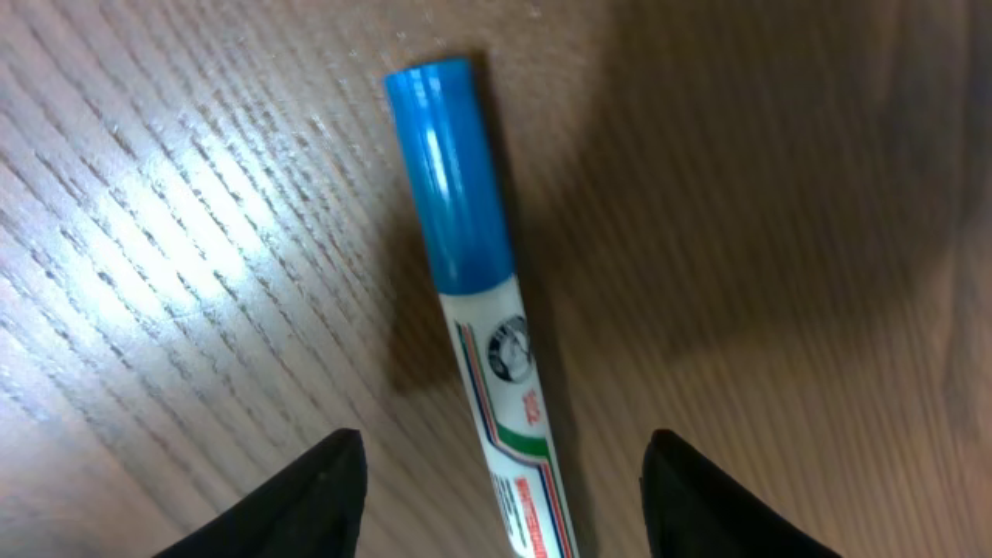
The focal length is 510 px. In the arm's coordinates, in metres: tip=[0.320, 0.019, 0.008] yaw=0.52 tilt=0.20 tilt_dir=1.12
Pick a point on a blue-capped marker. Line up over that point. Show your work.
Blue-capped marker: at (431, 90)
Where the gripper would land: (490, 438)
Offset right in the image ~ -0.010 m
Offset up in the image ~ 0.065 m
Image right, in the arm's axes = (cos(yaw), sin(yaw)) = (cos(0.52), sin(0.52)) = (0.868, 0.497)
Image up, in the arm's axes = (-sin(yaw), cos(yaw)) = (-0.497, 0.868)
Move = offset right * image right + offset up * image up = -0.010 * (0.868, 0.497) + 0.065 * (-0.497, 0.868) = (-0.041, 0.051) m
New position = tip + move = (0.320, 0.019) + (-0.041, 0.051) = (0.279, 0.070) m
Distance to move = sqrt((-0.041)**2 + 0.051**2) = 0.065 m
Lined up before the move (within 0.02 m)? 0.065 >= 0.02, so no
